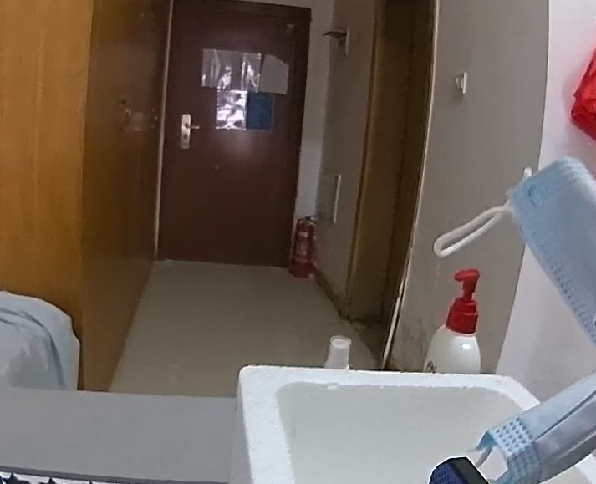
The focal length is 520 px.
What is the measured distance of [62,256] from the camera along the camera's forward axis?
1.31 metres

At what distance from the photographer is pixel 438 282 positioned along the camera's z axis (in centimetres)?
197.5

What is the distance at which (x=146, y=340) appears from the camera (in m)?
2.41

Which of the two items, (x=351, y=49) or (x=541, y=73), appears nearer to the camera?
(x=541, y=73)

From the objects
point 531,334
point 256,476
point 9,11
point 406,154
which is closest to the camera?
point 256,476

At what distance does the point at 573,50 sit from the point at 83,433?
1591 millimetres

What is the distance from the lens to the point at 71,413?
0.47 metres

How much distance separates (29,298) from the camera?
4.166ft

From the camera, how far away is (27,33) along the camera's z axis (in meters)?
1.16

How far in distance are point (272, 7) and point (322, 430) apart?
12.720ft

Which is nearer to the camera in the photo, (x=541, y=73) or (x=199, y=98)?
(x=541, y=73)

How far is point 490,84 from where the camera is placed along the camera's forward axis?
5.426 feet

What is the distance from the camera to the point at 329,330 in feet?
9.45

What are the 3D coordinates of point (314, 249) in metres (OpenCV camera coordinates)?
(0.127, 0.056, 3.899)

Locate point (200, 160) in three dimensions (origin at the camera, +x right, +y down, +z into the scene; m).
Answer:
(-0.719, -0.624, 3.796)

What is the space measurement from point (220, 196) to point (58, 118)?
2.65 m

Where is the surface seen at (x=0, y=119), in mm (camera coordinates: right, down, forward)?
(-782, -359, 1197)

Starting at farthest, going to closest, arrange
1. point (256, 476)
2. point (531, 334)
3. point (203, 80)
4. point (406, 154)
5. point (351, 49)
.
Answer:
point (203, 80) → point (351, 49) → point (406, 154) → point (531, 334) → point (256, 476)

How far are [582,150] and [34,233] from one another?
1624mm

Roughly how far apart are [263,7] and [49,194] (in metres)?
2.93

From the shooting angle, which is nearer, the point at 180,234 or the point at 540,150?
the point at 540,150

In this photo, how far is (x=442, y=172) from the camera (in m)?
2.01

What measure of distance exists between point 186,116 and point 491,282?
2.76 m
